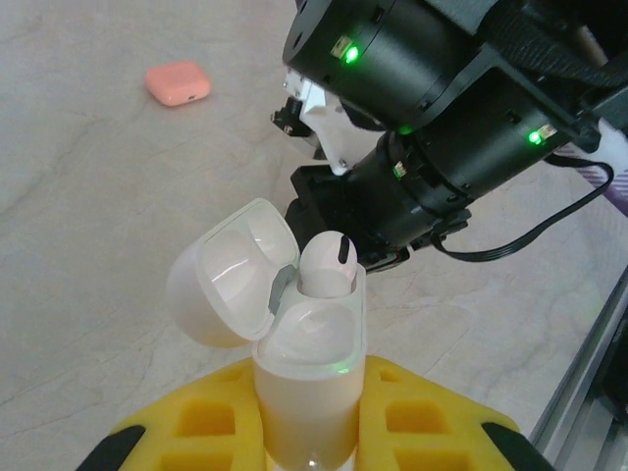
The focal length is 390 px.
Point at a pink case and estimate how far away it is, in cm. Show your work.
Location: (178, 83)
Edge pixels: (149, 90), (206, 76)
Apparent span = sqrt((206 - 149)^2 + (90 - 76)^2) = 59 px
Actual span: about 5.9 cm
Depth = focal length * actual span / apparent span = 390 * 5.9 / 59 = 39.0 cm
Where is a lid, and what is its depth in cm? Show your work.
Location: (223, 279)
Edge pixels: (204, 235), (270, 325)
Apparent span = sqrt((270 - 204)^2 + (325 - 235)^2) = 112 px
Actual span: about 2.1 cm
Depth = focal length * actual span / apparent span = 390 * 2.1 / 112 = 7.3 cm
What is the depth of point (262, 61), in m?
0.47
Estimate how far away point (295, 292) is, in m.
0.08
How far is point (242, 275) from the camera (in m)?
0.08
